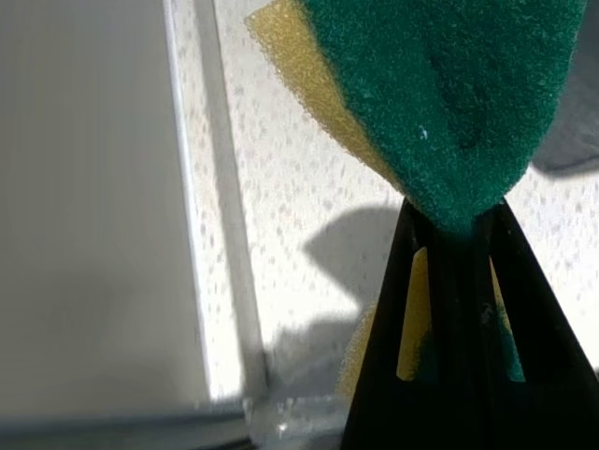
Can you tell how far the spot at (226, 242) is from the camera? Use centimeters. Roughly is fine. Answer in JSON. -> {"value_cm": 29}
Can you tell how far the spot at (289, 416) is from the camera? Use centimeters. Roughly is fine. Answer in JSON. -> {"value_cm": 29}
Can you tell how far the spot at (338, 263) is from the camera? Use centimeters. Roughly is fine. Answer in JSON. -> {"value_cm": 31}
Can you tell how far the spot at (292, 419) is from the camera? Use centimeters. Roughly is fine. Answer in JSON. -> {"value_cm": 29}
